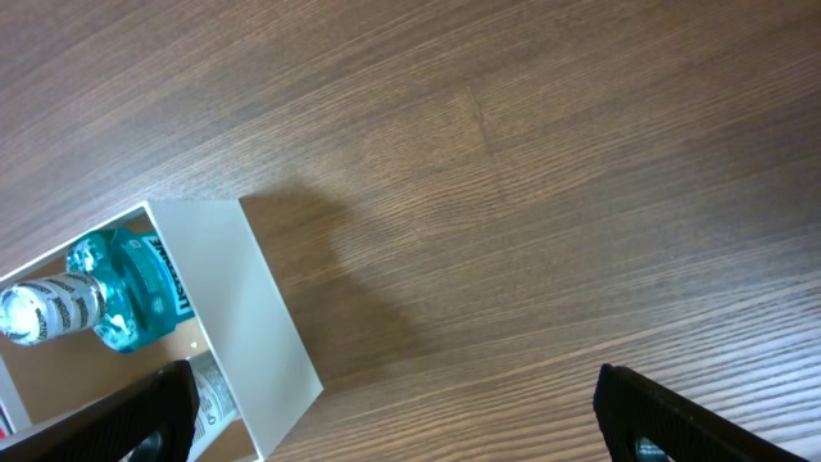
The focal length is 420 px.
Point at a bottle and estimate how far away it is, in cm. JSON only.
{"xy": [118, 295], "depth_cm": 23.5}
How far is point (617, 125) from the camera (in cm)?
30.6
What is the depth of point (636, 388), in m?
0.081
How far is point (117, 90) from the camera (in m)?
0.381
